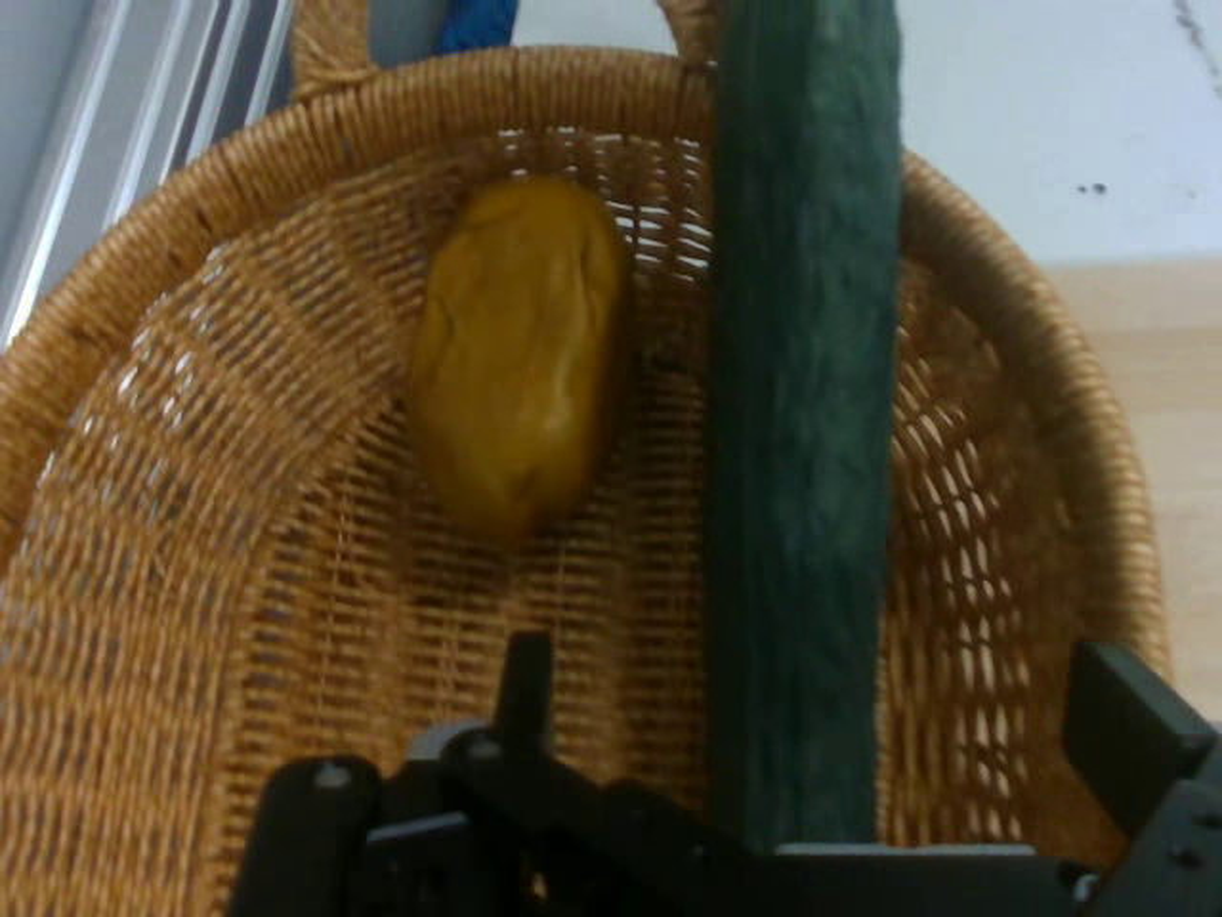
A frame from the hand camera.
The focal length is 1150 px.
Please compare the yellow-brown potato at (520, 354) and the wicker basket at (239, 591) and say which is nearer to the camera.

yellow-brown potato

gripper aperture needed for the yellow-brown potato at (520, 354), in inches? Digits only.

2.0

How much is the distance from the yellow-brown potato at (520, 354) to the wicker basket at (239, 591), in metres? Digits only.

0.115

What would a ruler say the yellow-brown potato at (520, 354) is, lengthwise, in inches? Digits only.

3.5

